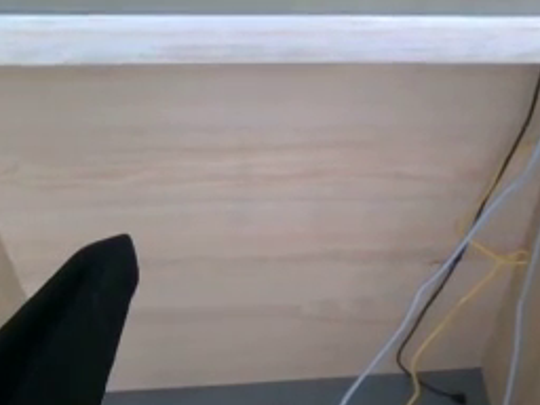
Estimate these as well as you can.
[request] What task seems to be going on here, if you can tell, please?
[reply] Unclear; no task is evident.
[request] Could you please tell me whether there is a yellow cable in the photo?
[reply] Yes, there is.
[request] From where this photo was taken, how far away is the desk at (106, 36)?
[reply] about 27 cm
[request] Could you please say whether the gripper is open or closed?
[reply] It can't be determined from this view.
